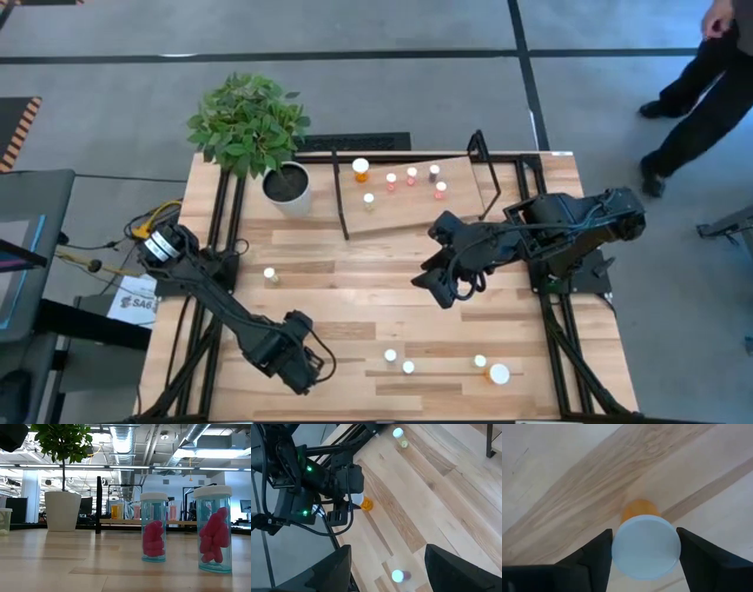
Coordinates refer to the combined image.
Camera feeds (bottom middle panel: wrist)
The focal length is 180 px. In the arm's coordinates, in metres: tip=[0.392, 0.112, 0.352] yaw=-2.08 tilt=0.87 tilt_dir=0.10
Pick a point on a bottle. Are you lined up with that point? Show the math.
Bottle: at (366, 504)
Spot straight below the gripper: (469, 574)
Gap right in the image: about -0.240 m
Gap up in the image: about 0.202 m
Image right, in the arm's axes = (cos(yaw), sin(yaw)) = (cos(-2.08), sin(-2.08)) = (-0.487, -0.873)
Image up, in the arm's axes = (-sin(yaw), cos(yaw)) = (0.873, -0.487)
Move = gap right * image right + gap up * image up = -0.240 * (-0.487, -0.873) + 0.202 * (0.873, -0.487) = (0.293, 0.111) m
Target = tip + move = (0.392, 0.112) + (0.293, 0.111) = (0.685, 0.223) m
Distance to move = sqrt(0.293^2 + 0.111^2) = 0.313 m
Lined up (within 0.02 m)? 0.313 >= 0.02, so no
